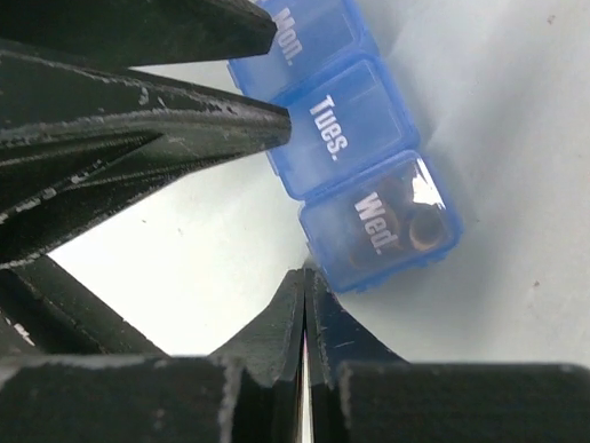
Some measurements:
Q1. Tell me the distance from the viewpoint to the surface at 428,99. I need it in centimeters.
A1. 13.4cm or so.

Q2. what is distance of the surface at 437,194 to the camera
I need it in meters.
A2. I'd estimate 0.116m.

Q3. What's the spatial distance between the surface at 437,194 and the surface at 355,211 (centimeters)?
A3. ~2.3cm

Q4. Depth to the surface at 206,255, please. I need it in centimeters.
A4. Looks like 17.2cm.

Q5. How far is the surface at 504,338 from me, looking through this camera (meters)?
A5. 0.130m.

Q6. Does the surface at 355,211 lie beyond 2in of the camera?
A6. yes

